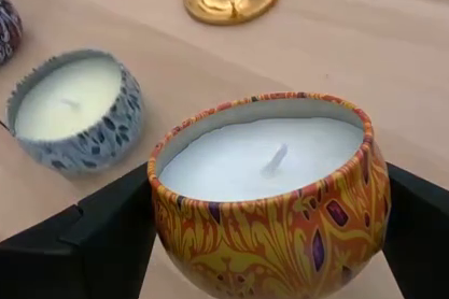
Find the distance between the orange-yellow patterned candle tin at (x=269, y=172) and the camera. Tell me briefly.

89 mm, roughly.

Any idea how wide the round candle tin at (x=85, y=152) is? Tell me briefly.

The round candle tin at (x=85, y=152): about 57 mm.

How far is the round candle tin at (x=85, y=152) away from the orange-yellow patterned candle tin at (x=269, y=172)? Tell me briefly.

About 99 mm.

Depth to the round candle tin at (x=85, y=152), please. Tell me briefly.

Roughly 155 mm from the viewpoint.

